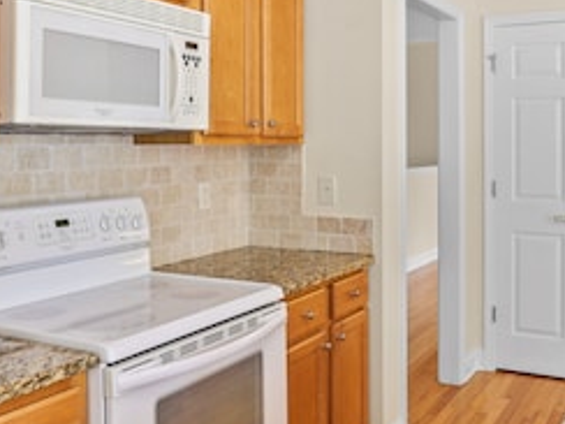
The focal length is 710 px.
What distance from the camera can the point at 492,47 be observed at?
3945 mm

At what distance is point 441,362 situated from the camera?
397cm

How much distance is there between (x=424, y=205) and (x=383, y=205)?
16.4 ft

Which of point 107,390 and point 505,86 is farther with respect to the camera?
point 505,86

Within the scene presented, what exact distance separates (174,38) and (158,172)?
2.13 feet

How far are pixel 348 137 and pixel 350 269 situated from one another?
0.58 m

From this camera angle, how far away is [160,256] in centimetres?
277

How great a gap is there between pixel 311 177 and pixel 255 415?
1204 millimetres

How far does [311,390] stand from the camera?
2576 millimetres

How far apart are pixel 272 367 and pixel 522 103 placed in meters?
2.45

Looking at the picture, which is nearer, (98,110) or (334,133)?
(98,110)

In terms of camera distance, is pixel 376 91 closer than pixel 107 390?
No

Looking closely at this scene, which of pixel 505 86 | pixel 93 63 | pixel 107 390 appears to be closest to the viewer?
pixel 107 390

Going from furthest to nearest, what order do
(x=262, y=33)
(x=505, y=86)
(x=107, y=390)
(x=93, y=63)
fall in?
(x=505, y=86)
(x=262, y=33)
(x=93, y=63)
(x=107, y=390)

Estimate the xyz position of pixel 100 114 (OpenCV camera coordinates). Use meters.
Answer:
(-0.50, -0.28, 2.01)

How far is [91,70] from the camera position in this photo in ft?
6.56

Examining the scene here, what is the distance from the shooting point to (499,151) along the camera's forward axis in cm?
398

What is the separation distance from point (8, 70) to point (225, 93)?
0.93 m

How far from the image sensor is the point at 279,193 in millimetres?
3159

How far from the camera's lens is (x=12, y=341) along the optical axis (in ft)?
5.90

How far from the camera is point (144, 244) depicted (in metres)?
2.55

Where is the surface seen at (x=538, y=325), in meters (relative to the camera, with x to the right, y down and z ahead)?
(1.46, 0.64, 3.97)

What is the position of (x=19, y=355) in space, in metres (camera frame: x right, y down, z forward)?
(-0.58, 0.32, 1.68)
